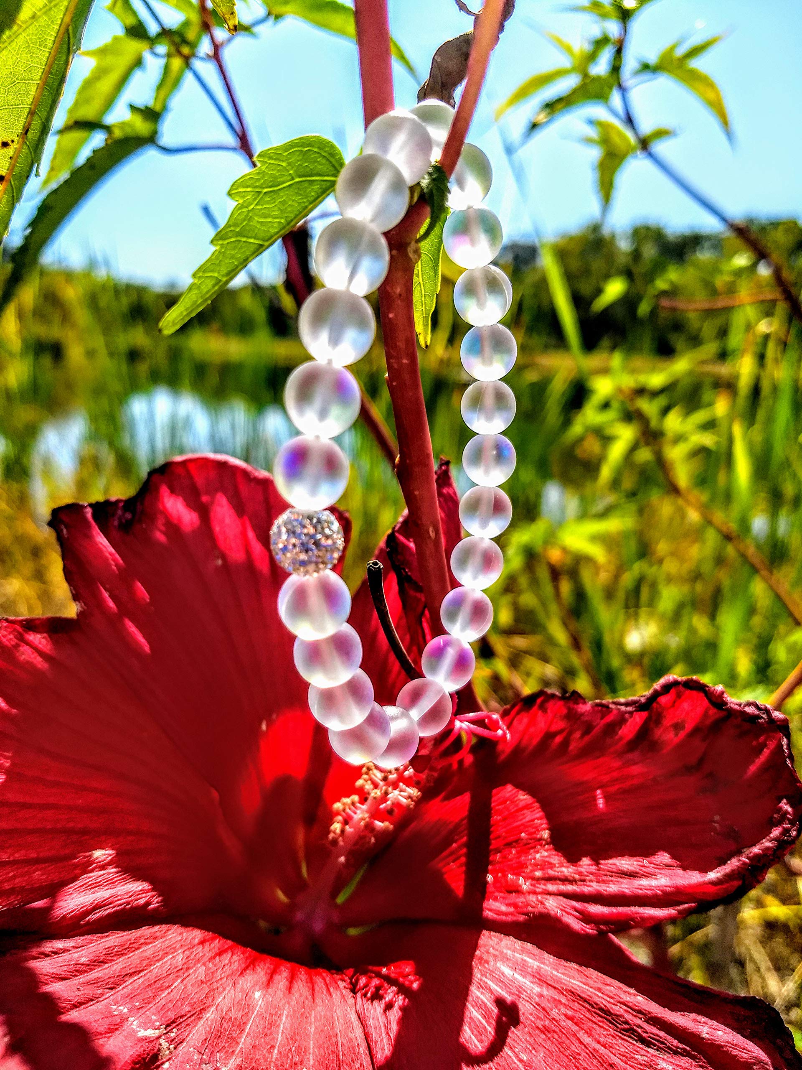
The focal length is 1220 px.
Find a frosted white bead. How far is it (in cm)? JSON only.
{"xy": [322, 399], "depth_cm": 12.9}
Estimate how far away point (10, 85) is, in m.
0.135
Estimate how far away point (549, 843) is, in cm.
15.4
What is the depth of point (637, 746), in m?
0.157
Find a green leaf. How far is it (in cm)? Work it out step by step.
Position in the image: (262, 216)
Edges: (163, 332), (324, 139)
Apparent span = √((324 − 163)² + (332 − 139)²) = 251 px
Actual span ≈ 2.7 cm
Distance = focal length × actual span / apparent span = 1220 × 2.7 / 251 = 13.1 cm
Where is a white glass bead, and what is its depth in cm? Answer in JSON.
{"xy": [337, 327], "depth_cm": 12.9}
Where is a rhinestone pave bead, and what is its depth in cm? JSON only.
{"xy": [307, 541], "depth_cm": 13.6}
